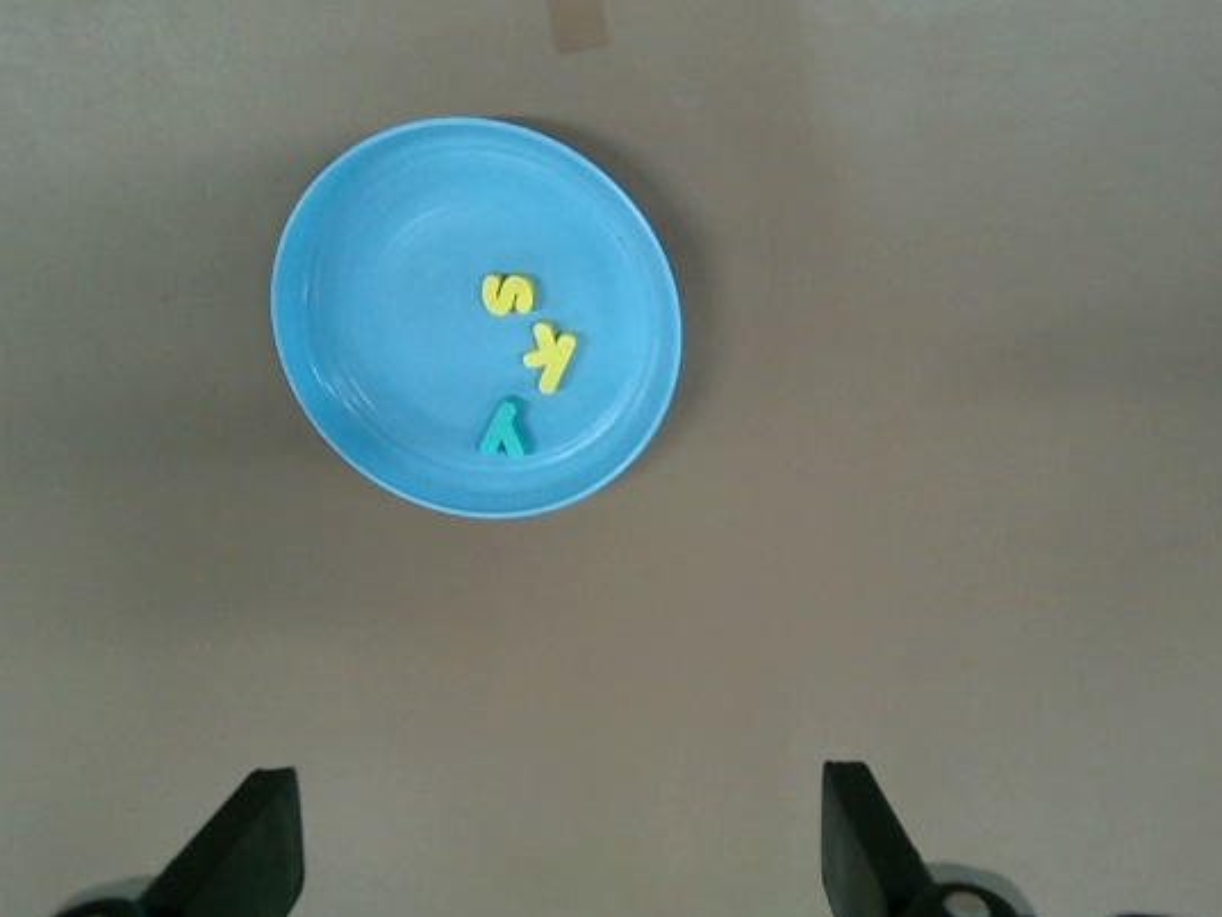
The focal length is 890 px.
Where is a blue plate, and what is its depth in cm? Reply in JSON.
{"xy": [403, 369], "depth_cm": 45.2}
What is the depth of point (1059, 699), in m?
0.515
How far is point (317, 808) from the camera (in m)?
0.597
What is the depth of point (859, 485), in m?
0.467
